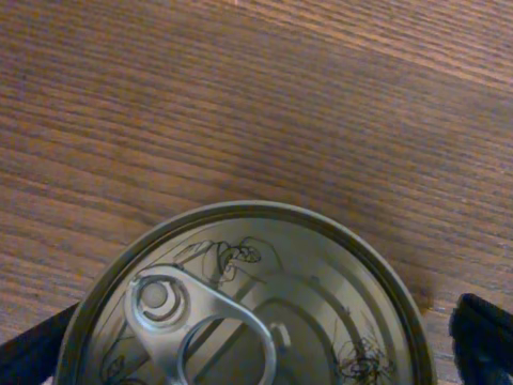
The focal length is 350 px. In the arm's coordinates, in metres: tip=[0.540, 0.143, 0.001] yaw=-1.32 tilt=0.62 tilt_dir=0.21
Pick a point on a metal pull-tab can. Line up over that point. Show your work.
Metal pull-tab can: pixel (268, 310)
Where the gripper would land: (288, 315)
Offset right in the picture ≈ -0.005 m
Offset up in the picture ≈ 0.004 m
Picture right, in the arm's axes = (cos(yaw), sin(yaw)) = (cos(-1.32), sin(-1.32)) = (0.248, -0.969)
Picture up, in the arm's axes = (-sin(yaw), cos(yaw)) = (0.969, 0.248)
Move = offset right · picture right + offset up · picture up = -0.005 · (0.248, -0.969) + 0.004 · (0.969, 0.248) = (0.003, 0.006) m
Goal = tip + move = (0.540, 0.143) + (0.003, 0.006) = (0.543, 0.149) m
Length of the move = √(0.003² + 0.006²) = 0.007 m
Lined up to begin with (within 0.02 m)? 0.007 < 0.02, so yes
